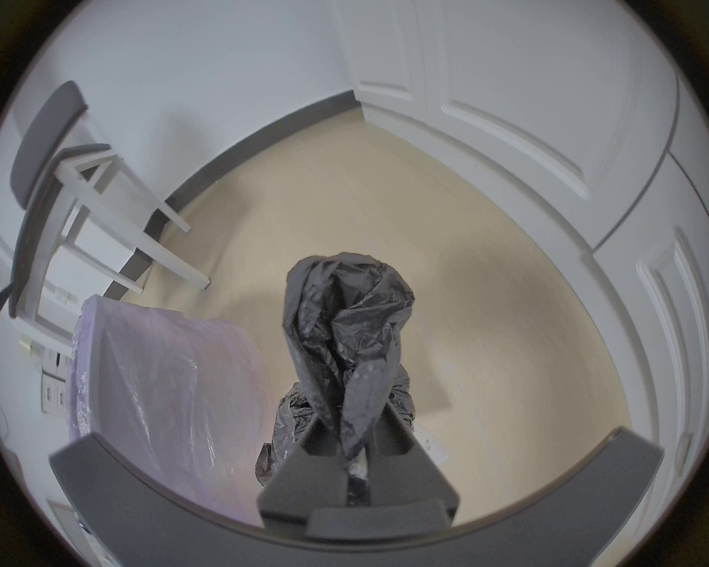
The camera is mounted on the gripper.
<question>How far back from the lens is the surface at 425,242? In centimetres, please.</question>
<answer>30.8 cm</answer>
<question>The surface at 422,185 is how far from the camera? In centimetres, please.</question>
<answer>37.1 cm</answer>
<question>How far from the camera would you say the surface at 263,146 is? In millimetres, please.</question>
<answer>688 mm</answer>
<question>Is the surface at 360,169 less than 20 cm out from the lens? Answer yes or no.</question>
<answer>no</answer>
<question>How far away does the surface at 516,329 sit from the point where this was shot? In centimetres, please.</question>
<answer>21.4 cm</answer>
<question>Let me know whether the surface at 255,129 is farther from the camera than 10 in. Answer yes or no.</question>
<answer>yes</answer>
